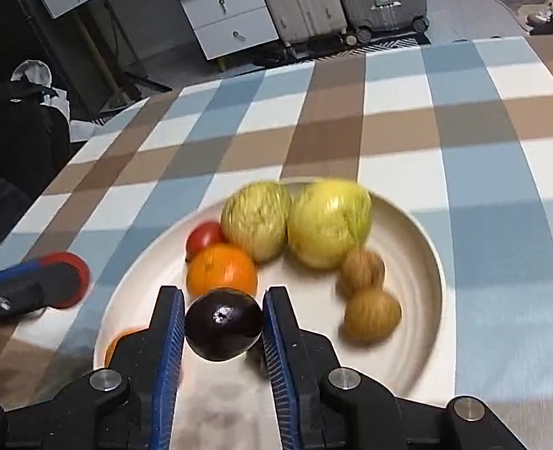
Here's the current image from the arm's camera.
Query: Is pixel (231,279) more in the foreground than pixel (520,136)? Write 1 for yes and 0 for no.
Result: 1
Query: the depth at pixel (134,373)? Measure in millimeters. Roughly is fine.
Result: Roughly 83 millimeters.
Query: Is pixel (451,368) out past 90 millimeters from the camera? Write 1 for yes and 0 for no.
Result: 1
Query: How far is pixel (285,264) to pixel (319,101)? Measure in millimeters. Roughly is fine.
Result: Roughly 218 millimeters.
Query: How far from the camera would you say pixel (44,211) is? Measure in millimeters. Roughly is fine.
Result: Roughly 440 millimeters.
